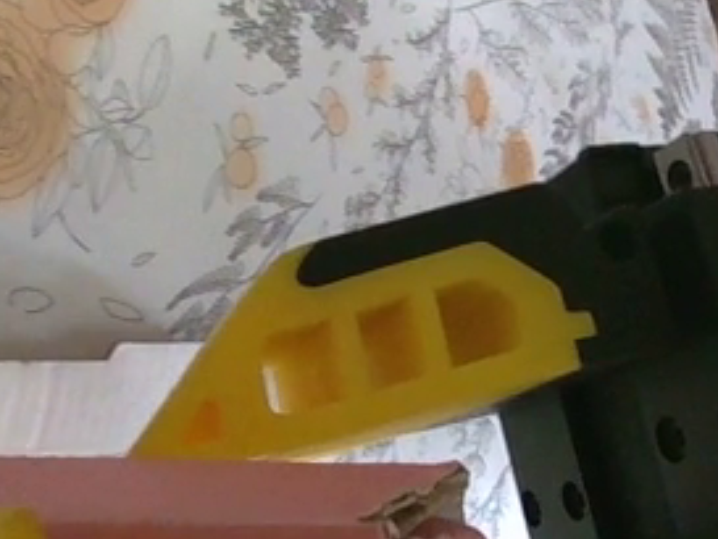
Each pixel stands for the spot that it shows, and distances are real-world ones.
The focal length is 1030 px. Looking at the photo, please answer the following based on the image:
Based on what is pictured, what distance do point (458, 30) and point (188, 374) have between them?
0.272 metres

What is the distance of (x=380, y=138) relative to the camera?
33.1 cm

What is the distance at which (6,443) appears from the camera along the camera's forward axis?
215mm

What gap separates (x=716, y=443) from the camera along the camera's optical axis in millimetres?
143

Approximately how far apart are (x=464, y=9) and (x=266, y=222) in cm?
14.8

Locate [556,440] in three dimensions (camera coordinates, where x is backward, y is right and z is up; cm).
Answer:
(-17.8, 3.4, -2.9)

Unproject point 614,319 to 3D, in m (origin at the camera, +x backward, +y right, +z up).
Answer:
(-0.137, 0.034, -0.007)

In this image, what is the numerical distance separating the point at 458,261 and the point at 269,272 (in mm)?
25

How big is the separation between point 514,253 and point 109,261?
0.420 feet

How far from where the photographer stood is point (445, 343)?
0.141m

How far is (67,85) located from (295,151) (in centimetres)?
8.1

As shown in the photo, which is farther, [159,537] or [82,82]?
[82,82]

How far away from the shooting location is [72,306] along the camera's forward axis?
0.230m

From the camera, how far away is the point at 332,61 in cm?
31.4

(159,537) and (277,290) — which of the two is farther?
(277,290)

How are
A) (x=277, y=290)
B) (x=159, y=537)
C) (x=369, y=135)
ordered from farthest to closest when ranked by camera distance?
(x=369, y=135) → (x=277, y=290) → (x=159, y=537)

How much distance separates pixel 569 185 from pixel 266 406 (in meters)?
0.067

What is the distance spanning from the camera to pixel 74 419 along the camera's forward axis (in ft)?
0.752

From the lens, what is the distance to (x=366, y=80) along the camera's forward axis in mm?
328

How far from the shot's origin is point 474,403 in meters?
0.137

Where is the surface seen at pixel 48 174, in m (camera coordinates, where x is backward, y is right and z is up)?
(-0.226, -0.067, 0.021)

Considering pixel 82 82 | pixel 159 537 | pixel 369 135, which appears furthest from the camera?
pixel 369 135
